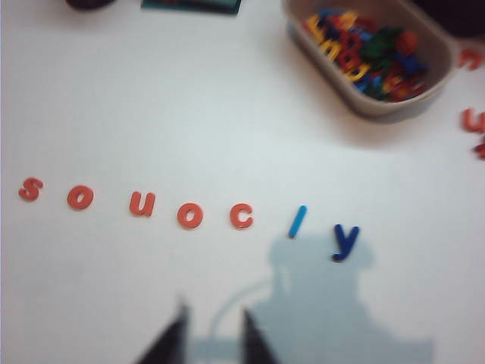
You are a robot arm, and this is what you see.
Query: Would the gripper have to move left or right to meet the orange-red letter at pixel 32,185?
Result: Left, that's it.
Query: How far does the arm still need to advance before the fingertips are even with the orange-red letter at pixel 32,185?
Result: 239 mm more.
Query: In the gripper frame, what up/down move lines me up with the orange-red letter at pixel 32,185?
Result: Move 111 mm down.
